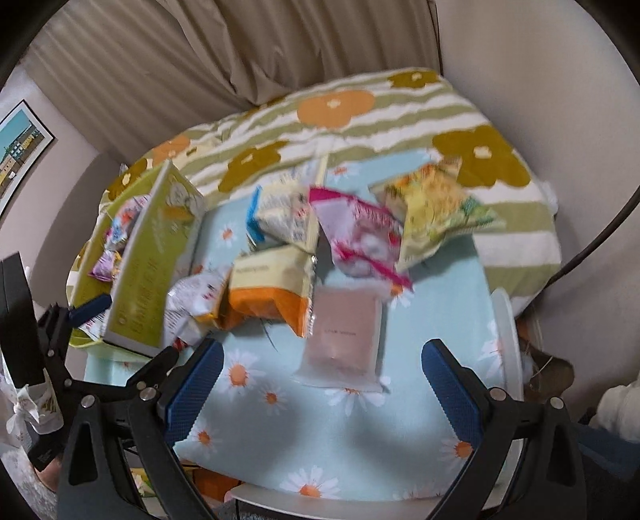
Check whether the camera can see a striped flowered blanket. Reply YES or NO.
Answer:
YES.
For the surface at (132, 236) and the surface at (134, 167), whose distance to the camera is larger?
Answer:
The surface at (134, 167).
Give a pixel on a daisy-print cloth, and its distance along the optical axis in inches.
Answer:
(352, 448), 6.7 in
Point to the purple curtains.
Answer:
Not in view.
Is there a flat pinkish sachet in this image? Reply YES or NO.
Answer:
YES.
